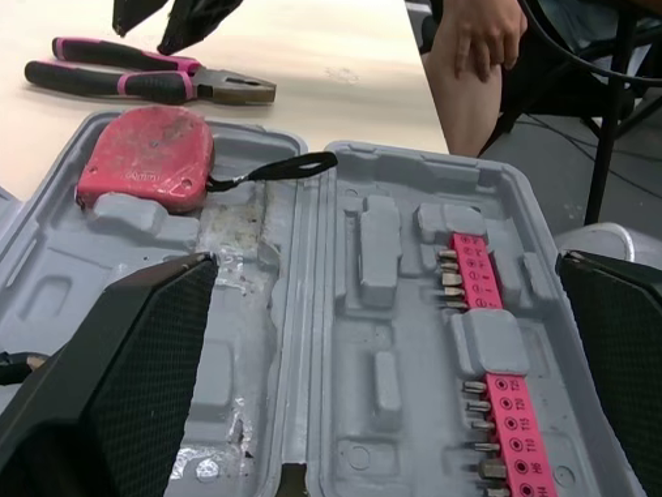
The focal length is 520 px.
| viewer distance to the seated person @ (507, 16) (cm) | 64.1 |
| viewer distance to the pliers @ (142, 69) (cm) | 34.7 |
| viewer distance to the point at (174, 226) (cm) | 23.9 |
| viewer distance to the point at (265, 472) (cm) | 16.7 |
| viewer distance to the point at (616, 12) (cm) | 84.8 |
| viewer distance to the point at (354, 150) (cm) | 28.1 |
